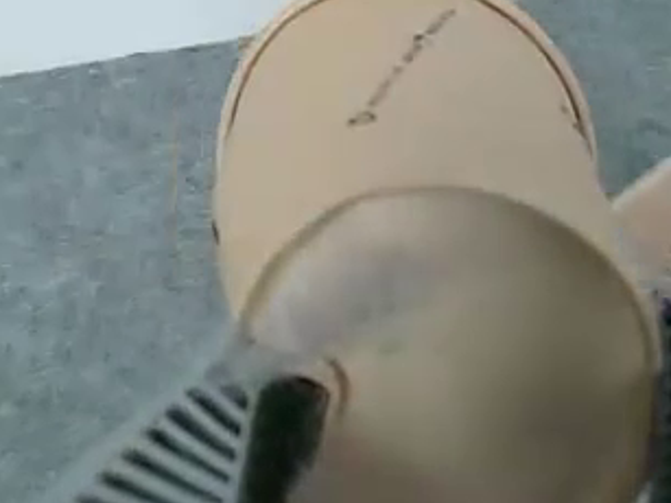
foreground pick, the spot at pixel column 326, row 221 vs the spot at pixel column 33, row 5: The spot at pixel column 326, row 221
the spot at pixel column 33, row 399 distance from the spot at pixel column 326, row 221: 286 mm
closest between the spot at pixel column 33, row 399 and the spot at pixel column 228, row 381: The spot at pixel column 228, row 381
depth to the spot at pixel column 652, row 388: 104 mm
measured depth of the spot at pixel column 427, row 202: 104 mm
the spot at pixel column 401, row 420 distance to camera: 107 mm
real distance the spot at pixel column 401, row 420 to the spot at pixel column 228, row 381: 19 mm
